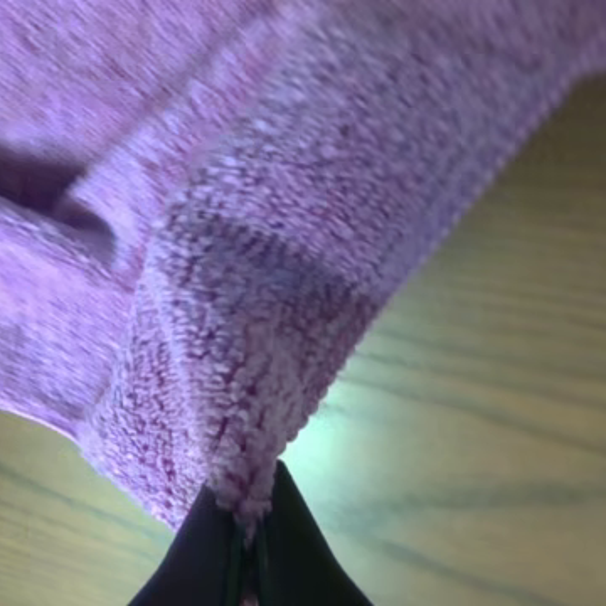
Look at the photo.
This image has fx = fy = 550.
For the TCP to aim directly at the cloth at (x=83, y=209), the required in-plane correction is 4.8 centimeters to the left and 2.8 centimeters up.
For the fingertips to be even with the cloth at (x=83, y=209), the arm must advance 8.9 centimeters.
